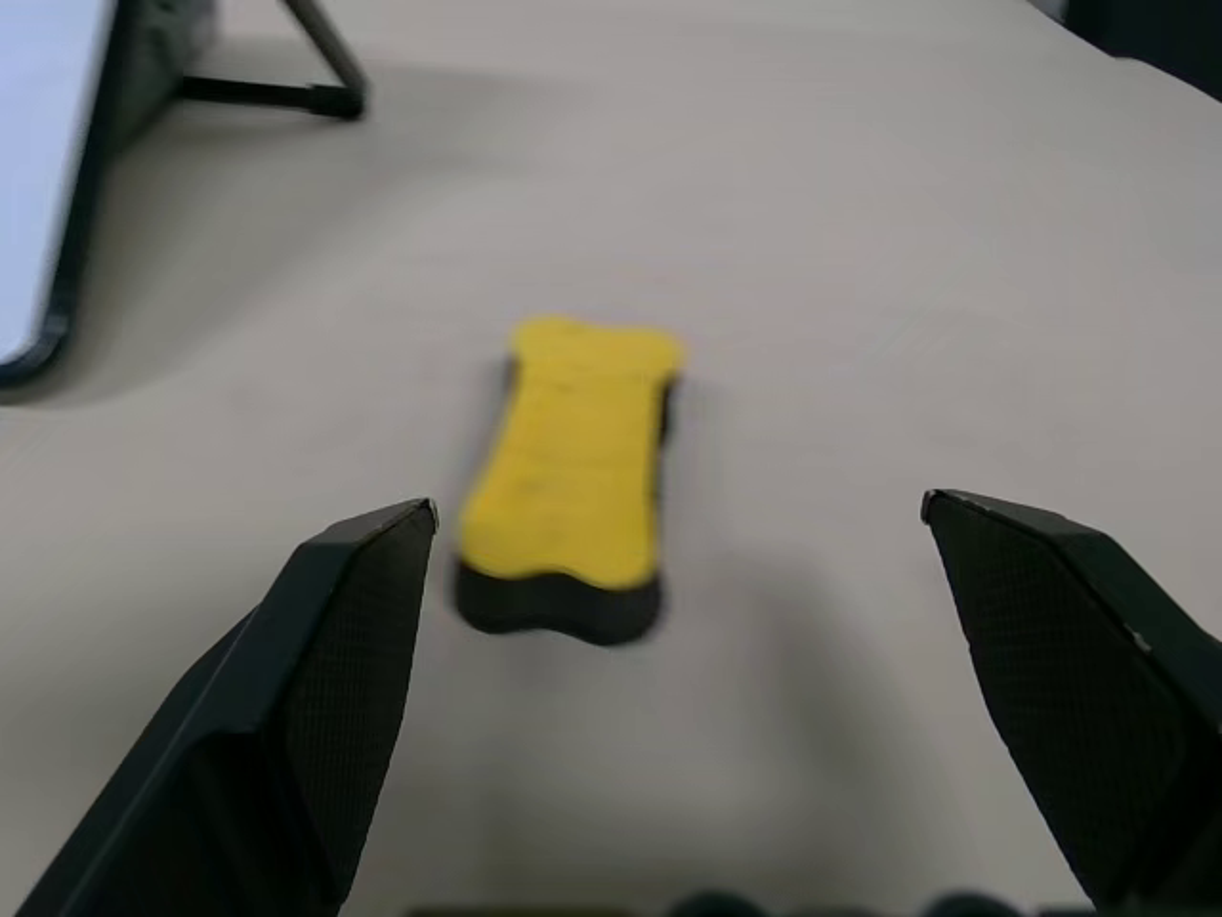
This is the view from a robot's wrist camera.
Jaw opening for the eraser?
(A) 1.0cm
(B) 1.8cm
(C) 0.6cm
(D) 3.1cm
(D)

